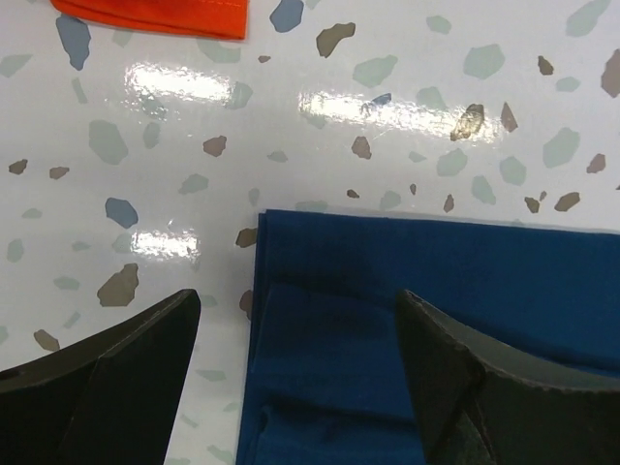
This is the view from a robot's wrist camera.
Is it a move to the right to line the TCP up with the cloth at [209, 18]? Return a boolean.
False
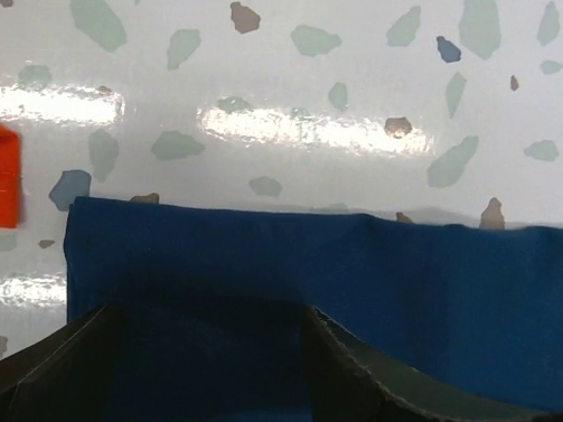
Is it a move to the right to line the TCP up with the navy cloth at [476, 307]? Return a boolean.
True
